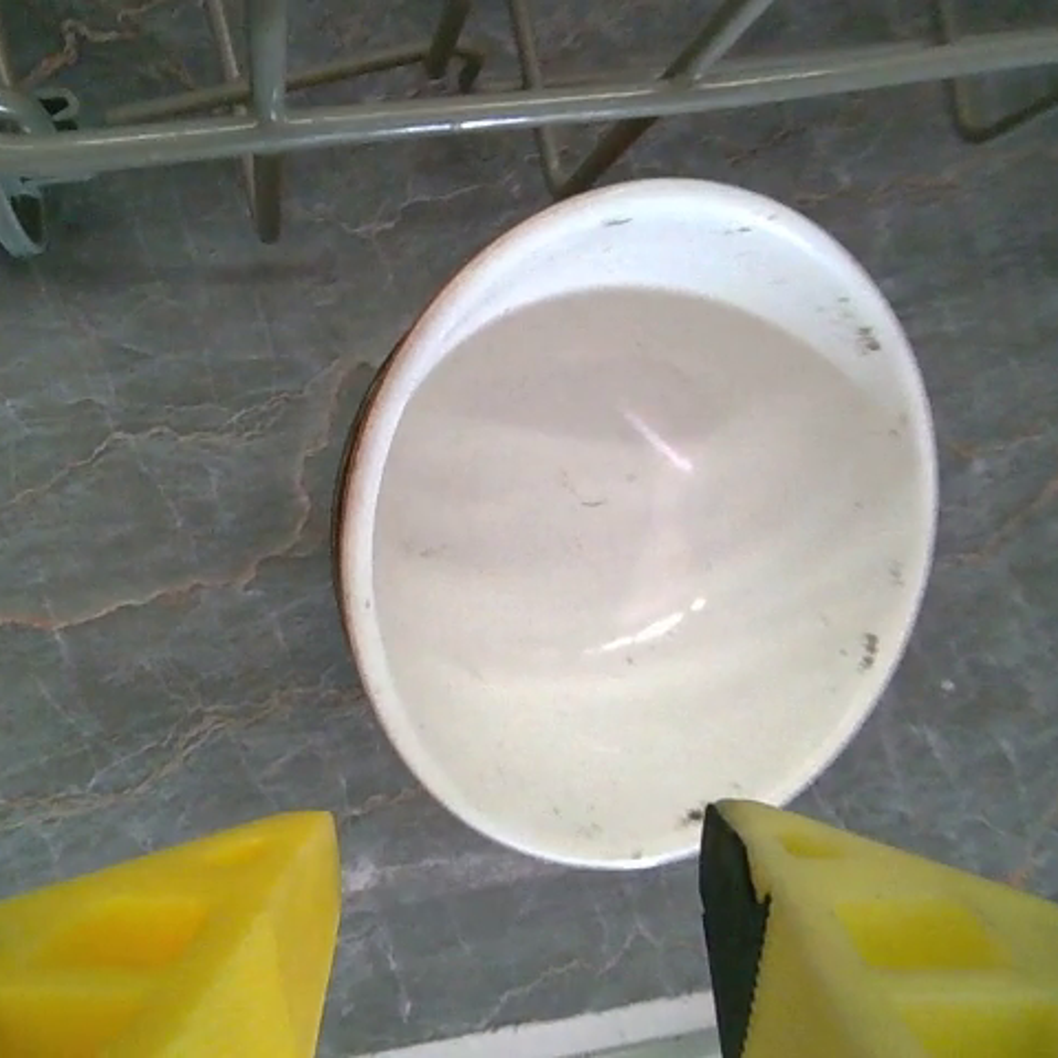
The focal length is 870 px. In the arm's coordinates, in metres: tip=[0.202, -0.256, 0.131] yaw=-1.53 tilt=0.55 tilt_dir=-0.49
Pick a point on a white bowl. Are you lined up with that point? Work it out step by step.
White bowl: pixel (640, 519)
Going straight down, the gripper lands at: (438, 758)
Offset right in the image ≈ 0.053 m
Offset up in the image ≈ 0.039 m
Image right, in the arm's axes = (cos(yaw), sin(yaw)) = (cos(-1.53), sin(-1.53)) = (0.041, -0.999)
Image up, in the arm's axes = (-sin(yaw), cos(yaw)) = (0.999, 0.041)
Move = offset right · image right + offset up · image up = 0.053 · (0.041, -0.999) + 0.039 · (0.999, 0.041) = (0.041, -0.051) m
New position = tip + move = (0.202, -0.256) + (0.041, -0.051) = (0.243, -0.307) m
Length of the move = √(0.041² + (-0.051)²) = 0.065 m
Lined up (within 0.02 m)? 0.065 ≥ 0.02, so no
